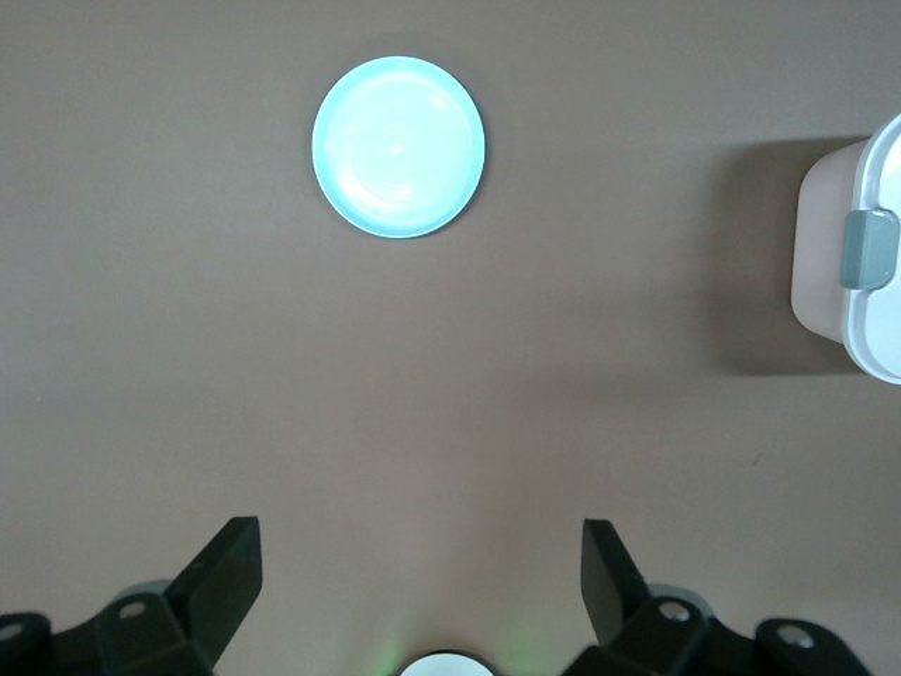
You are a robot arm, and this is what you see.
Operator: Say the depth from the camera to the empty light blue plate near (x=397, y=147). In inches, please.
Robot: Approximately 23.2 in.
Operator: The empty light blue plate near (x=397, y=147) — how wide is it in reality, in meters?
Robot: Approximately 0.186 m.
